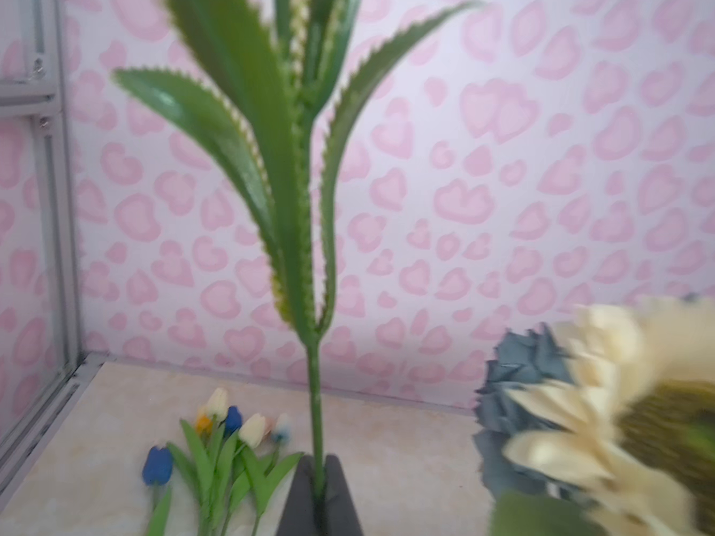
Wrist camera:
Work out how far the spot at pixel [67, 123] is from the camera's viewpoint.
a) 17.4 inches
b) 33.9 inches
a) 17.4 inches
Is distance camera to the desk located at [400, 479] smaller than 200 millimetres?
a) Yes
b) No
b) No
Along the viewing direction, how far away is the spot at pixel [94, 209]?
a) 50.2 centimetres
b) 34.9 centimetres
a) 50.2 centimetres
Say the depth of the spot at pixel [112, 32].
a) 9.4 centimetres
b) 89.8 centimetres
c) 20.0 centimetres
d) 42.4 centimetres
d) 42.4 centimetres
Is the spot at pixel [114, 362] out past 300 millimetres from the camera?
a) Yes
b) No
a) Yes
